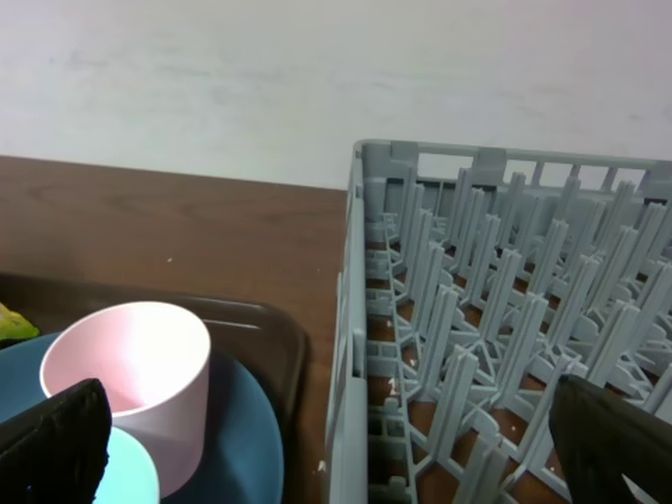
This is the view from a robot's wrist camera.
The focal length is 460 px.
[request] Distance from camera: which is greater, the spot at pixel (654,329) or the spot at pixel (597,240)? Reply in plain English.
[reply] The spot at pixel (597,240) is more distant.
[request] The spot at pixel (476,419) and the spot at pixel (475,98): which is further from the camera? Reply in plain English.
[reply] The spot at pixel (475,98).
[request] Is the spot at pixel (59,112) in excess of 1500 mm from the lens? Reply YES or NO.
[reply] NO.
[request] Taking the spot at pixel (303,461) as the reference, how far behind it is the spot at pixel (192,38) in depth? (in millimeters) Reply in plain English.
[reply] Approximately 273 mm.
